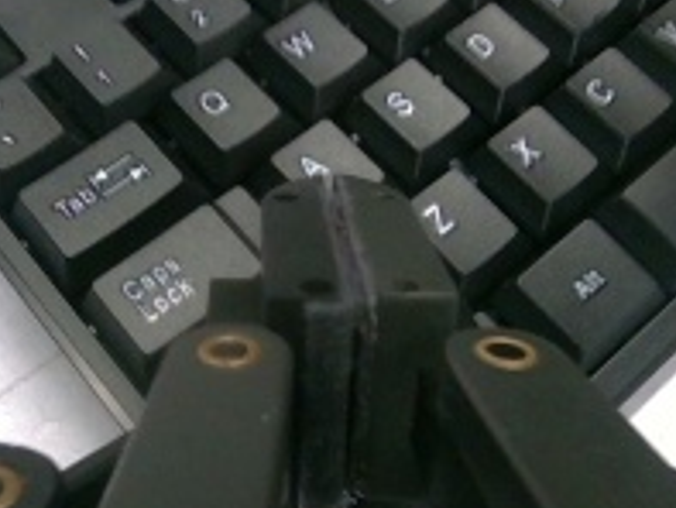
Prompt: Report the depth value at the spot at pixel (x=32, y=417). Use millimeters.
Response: 112 mm

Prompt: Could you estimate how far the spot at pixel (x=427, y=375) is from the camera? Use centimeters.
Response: 7.8 cm

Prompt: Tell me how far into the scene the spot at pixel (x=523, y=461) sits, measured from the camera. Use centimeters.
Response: 6.0 cm

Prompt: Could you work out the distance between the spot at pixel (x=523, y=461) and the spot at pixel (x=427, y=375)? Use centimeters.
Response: 1.9 cm

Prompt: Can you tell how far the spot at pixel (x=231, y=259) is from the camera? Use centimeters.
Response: 10.7 cm

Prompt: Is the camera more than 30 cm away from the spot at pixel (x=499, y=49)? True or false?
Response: False

